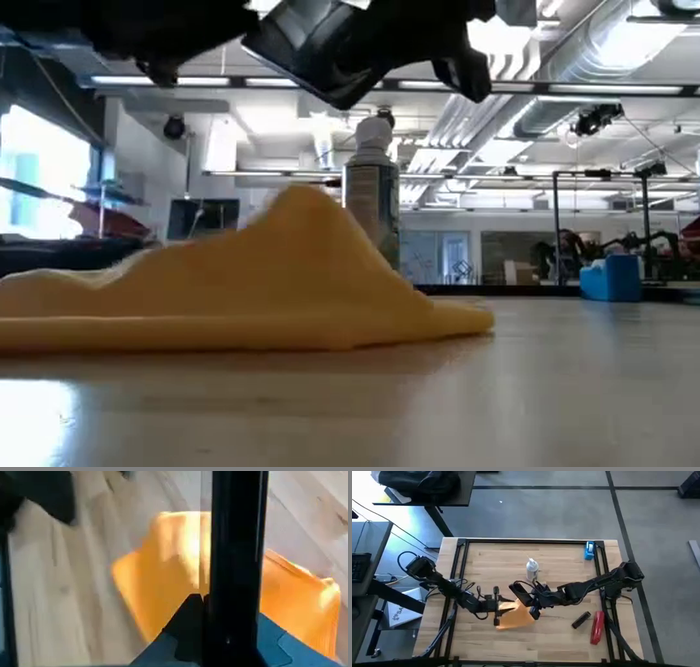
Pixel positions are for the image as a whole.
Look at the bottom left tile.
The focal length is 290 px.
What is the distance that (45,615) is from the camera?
0.39m

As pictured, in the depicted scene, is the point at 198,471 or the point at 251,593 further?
the point at 198,471

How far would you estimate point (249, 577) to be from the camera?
2.62 inches

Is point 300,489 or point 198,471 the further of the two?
point 198,471

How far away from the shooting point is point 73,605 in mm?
372

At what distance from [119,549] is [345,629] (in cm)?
26.5

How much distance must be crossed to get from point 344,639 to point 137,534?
0.838 ft

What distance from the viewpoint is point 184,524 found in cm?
30.9

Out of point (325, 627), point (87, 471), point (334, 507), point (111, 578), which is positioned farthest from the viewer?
point (87, 471)

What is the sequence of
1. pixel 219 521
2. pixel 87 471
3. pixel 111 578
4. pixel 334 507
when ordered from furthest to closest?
pixel 87 471 > pixel 111 578 > pixel 334 507 > pixel 219 521

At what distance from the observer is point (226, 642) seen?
0.07 meters

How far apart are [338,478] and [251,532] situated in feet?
0.93

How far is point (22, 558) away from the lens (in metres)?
0.45

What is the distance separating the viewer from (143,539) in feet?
1.20

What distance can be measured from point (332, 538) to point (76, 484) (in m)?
0.38

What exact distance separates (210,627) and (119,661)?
267 mm

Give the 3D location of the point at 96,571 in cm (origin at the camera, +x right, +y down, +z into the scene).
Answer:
(-9.7, 0.2, 37.9)

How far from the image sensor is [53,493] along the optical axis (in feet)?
0.44

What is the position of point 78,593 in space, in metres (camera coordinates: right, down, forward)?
(-0.119, 0.031, 0.377)

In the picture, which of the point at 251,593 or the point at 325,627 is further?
the point at 325,627

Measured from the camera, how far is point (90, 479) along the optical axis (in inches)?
18.11

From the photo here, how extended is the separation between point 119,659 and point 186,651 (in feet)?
0.88

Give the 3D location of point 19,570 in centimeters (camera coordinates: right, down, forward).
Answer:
(-22.3, 0.1, 44.0)
